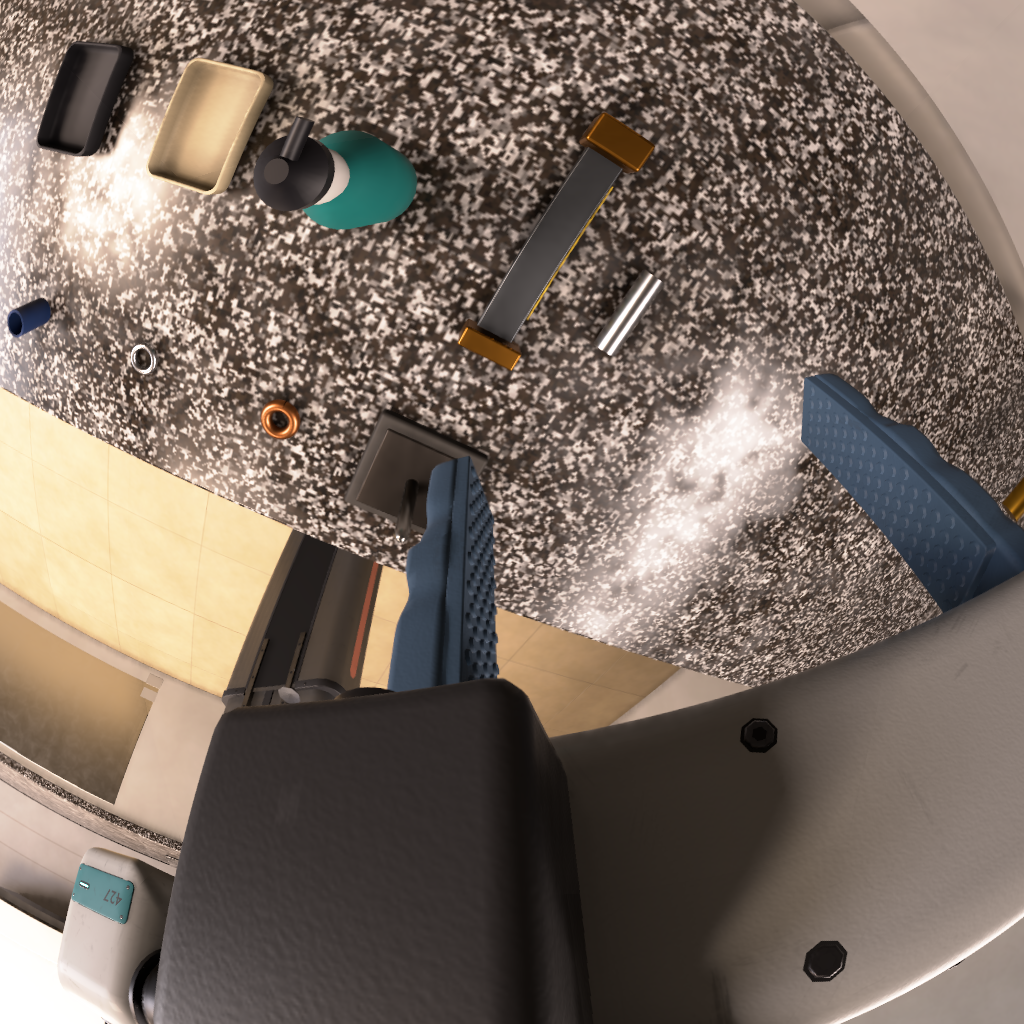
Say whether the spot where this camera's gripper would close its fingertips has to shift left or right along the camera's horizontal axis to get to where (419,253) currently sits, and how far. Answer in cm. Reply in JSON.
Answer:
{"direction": "left", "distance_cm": 6.0}

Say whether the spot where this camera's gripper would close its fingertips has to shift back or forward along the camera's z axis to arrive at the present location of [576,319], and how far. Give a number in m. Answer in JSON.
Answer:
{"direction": "forward", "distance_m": 0.221}

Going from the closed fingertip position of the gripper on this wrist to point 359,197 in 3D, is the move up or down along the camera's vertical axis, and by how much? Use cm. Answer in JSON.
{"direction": "up", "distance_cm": 15.1}

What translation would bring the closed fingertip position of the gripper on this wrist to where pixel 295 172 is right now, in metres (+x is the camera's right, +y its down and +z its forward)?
(-0.071, -0.116, -0.001)

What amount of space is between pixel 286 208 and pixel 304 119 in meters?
0.038

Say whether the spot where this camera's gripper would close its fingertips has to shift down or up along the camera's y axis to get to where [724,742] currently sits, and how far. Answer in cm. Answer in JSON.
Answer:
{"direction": "down", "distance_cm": 3.2}

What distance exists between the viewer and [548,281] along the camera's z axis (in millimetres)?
330

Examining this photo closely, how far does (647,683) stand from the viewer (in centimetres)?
222.6

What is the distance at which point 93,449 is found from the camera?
4.316 ft

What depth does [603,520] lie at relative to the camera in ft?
1.551

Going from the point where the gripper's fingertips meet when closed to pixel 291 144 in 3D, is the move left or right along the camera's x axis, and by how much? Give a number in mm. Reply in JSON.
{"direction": "left", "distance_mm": 71}

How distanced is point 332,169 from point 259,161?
0.030 meters

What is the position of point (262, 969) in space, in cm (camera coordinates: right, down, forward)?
(-1.7, 3.1, 1.9)

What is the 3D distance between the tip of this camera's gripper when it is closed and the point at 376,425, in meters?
0.280

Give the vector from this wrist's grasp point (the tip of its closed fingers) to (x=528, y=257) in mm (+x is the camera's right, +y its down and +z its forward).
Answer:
(20, -175, 182)

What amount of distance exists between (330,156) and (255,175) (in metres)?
0.031

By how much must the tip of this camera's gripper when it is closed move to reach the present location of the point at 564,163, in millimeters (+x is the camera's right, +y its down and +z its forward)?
(45, -241, 149)

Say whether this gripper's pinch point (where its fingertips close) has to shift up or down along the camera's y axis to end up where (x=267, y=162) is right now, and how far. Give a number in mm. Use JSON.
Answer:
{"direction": "up", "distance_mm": 124}

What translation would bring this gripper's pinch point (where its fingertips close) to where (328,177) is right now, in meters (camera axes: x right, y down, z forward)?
(-0.062, -0.121, 0.011)

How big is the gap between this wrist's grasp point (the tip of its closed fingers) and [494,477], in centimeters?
30.2
